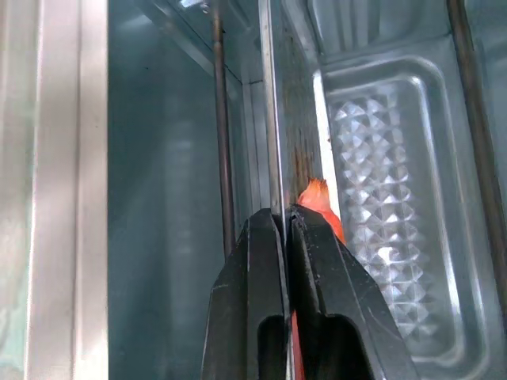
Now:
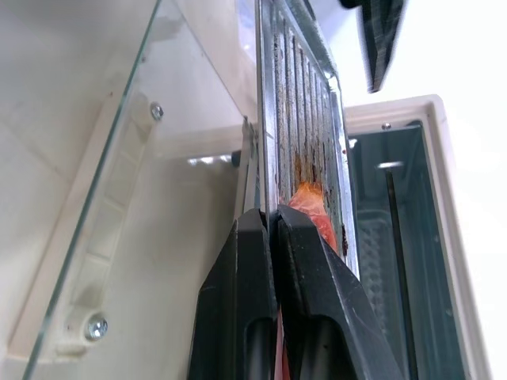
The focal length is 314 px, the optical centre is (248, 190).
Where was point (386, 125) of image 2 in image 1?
out of view
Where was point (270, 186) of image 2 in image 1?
moved
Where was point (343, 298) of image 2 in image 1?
on the gripper
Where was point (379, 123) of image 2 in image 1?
out of view
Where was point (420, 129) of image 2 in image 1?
out of view
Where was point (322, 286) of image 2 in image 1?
on the gripper
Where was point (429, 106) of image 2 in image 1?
out of view
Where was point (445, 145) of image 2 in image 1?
out of view
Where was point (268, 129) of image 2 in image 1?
moved
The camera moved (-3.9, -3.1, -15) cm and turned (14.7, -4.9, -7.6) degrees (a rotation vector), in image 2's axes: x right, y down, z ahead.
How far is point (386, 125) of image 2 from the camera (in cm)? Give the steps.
In image 1: out of view, so can't triangulate
Depth by eye ~ 26.5 cm
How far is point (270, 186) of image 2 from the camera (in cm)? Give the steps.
In image 1: it moved, so can't triangulate
Depth by eye ~ 9.4 cm
